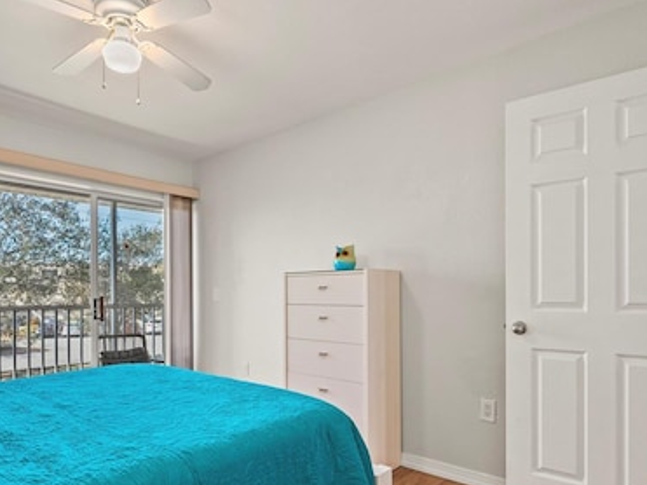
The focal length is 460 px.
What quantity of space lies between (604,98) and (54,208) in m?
3.76

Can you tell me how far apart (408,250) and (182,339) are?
2.43 metres

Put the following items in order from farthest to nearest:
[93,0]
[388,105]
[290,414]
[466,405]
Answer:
1. [388,105]
2. [466,405]
3. [93,0]
4. [290,414]

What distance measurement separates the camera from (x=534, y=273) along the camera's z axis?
2346mm

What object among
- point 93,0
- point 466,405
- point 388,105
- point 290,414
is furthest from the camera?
point 388,105

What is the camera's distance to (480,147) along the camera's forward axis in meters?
2.82

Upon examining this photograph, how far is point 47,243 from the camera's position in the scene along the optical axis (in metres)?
3.60

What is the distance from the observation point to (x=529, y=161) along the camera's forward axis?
2.41 meters

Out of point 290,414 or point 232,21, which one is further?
point 232,21

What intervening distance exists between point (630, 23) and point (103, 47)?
2409 mm

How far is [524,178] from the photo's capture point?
2.41 meters

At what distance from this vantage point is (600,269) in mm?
2177

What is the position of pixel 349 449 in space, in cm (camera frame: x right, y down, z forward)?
(8, 70, 150)

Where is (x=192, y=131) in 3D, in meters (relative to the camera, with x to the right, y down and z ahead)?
(-1.09, -0.89, 3.78)

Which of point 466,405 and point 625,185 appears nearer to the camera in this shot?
point 625,185

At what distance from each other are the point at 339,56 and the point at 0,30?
175 cm

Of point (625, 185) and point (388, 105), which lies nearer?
point (625, 185)

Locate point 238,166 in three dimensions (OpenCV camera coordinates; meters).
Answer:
(-0.80, -0.67, 4.21)

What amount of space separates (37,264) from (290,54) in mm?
2598

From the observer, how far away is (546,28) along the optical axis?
2.59 meters

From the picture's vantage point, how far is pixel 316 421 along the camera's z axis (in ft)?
4.91

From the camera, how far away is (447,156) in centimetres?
294

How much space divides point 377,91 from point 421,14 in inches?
33.5
